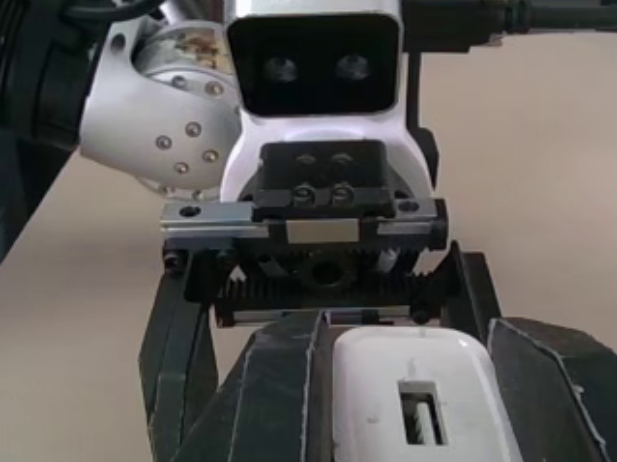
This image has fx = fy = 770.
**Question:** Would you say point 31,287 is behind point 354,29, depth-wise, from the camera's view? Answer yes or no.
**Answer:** Yes

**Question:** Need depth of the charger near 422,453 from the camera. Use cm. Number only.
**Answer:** 8.2

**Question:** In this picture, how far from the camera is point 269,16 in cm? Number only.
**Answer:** 17.5

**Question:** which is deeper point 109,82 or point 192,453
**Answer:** point 109,82

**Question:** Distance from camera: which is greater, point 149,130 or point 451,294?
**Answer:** point 149,130

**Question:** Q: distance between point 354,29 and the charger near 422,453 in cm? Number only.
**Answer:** 12.0

